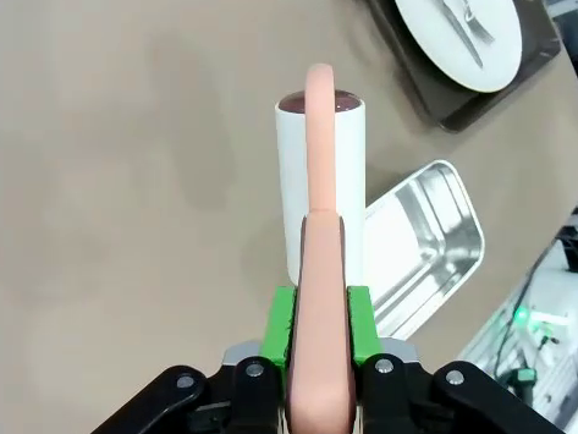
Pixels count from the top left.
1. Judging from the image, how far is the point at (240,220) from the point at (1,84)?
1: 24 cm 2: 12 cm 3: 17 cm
1
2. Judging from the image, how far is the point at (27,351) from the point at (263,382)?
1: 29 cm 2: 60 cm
1
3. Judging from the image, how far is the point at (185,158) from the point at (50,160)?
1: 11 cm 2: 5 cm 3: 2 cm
1
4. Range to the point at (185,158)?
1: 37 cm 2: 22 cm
1
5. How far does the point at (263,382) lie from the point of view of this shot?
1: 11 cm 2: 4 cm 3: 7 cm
1
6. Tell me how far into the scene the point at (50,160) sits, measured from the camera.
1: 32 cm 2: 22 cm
1
